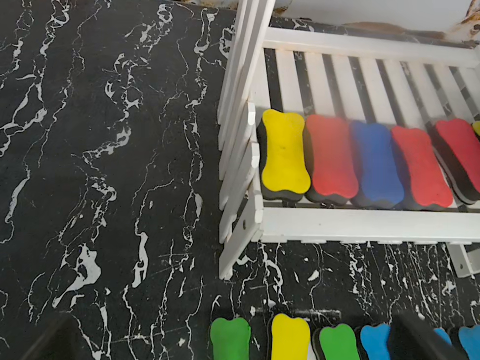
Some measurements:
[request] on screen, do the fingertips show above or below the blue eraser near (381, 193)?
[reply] Below
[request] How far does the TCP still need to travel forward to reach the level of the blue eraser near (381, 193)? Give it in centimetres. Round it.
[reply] 15 cm
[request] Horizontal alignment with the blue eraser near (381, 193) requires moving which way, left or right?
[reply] Right
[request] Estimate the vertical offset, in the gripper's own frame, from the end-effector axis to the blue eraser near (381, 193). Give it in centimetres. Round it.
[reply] 6 cm down
